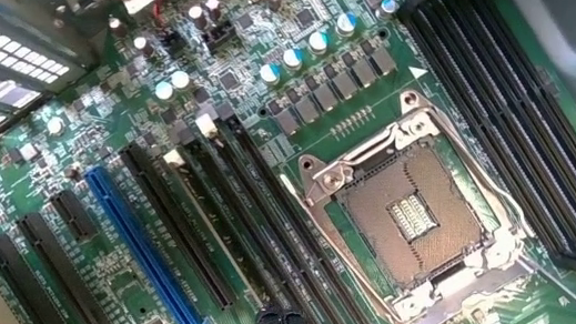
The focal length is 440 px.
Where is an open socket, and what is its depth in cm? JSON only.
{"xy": [415, 219], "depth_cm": 20.4}
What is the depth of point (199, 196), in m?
0.207
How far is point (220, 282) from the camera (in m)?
0.203
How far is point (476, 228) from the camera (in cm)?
20.2
